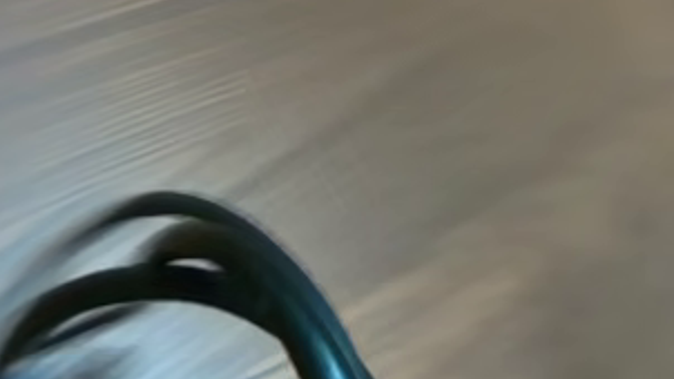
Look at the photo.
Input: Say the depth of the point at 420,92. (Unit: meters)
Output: 0.499
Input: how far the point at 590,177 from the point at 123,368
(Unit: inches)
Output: 13.9
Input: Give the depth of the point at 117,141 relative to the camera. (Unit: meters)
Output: 0.400
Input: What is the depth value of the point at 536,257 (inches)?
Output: 18.9
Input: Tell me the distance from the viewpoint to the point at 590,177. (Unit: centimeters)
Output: 53.2
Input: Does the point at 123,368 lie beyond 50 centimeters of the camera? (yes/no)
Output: No.
